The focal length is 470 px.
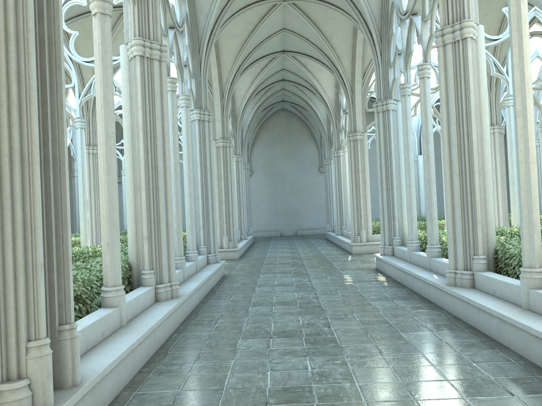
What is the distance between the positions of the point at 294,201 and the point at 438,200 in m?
8.76

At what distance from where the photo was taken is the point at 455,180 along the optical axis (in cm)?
666

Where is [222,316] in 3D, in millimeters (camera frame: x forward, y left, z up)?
(7068, 737, -1710)

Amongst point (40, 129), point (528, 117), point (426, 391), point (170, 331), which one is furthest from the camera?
point (170, 331)

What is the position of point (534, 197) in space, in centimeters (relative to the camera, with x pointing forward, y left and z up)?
(503, -283, 5)

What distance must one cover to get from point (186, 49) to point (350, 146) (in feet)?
22.9

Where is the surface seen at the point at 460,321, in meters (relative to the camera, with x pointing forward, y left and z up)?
(6.11, -2.47, -1.54)

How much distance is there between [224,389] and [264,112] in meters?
24.4

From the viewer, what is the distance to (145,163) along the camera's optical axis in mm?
6583

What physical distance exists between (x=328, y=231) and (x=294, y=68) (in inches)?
332

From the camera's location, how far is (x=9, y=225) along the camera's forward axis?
290 cm

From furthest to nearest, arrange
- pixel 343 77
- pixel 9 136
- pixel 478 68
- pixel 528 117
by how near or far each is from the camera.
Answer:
pixel 343 77 → pixel 478 68 → pixel 528 117 → pixel 9 136

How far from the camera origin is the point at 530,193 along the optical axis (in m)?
5.04

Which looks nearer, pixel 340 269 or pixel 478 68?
pixel 478 68

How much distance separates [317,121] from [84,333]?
21.0 metres

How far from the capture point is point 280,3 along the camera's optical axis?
13929mm

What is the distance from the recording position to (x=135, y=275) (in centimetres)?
673

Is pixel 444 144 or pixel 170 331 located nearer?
pixel 170 331

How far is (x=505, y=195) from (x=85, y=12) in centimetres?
1425

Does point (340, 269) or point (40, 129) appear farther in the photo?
point (340, 269)

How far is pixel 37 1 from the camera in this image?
3.37m

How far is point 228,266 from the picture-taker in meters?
13.6

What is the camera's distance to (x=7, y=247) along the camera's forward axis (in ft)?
9.50
